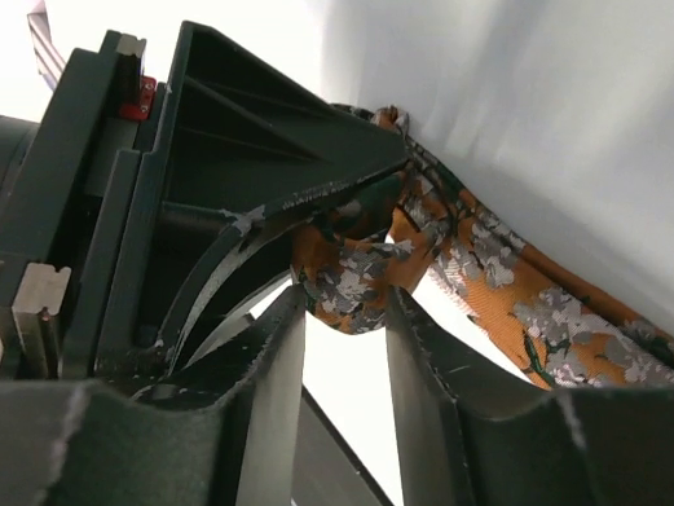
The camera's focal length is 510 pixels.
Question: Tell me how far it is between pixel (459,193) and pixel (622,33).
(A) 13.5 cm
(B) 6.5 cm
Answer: B

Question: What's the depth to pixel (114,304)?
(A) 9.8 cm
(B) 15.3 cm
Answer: A

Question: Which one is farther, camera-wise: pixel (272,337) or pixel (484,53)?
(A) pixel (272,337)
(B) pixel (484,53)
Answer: B

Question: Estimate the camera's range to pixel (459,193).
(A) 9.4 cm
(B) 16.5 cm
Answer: B

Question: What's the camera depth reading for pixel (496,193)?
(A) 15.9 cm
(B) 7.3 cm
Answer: A

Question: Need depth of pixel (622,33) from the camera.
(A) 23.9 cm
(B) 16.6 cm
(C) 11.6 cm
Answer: C

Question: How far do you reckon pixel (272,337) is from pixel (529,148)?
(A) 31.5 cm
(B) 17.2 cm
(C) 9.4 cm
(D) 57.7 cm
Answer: C

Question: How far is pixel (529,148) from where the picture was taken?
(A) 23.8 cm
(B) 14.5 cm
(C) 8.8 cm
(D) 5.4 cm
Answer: B

